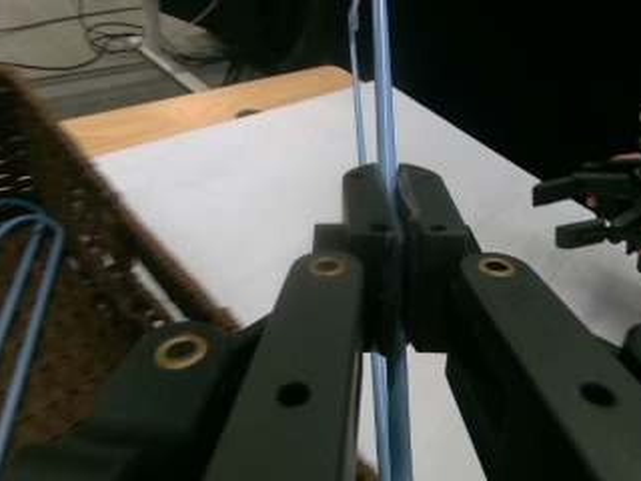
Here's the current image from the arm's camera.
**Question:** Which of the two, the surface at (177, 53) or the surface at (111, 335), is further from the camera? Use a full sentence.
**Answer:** Comparing the surface at (111, 335) and the surface at (177, 53), the more distant object is the surface at (177, 53).

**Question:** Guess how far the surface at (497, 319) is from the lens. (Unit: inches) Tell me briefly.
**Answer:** The surface at (497, 319) sits 2.5 inches from the camera.

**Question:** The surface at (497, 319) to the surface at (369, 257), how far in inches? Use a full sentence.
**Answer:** Measured in 3D, the distance from the surface at (497, 319) to the surface at (369, 257) is 1.2 inches.

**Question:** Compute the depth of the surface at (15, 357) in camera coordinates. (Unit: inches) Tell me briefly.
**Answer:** The surface at (15, 357) sits 11.1 inches from the camera.

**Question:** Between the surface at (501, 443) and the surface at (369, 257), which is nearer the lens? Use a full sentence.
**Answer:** Measured from the camera, the closer of the surface at (369, 257) and the surface at (501, 443) is the surface at (501, 443).

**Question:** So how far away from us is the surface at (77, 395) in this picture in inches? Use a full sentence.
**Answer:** The distance between the lens and the surface at (77, 395) is 10.8 inches.

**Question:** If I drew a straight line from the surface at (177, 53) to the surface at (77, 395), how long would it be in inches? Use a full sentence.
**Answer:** The real-world distance between the surface at (177, 53) and the surface at (77, 395) is approximately 80.3 inches.

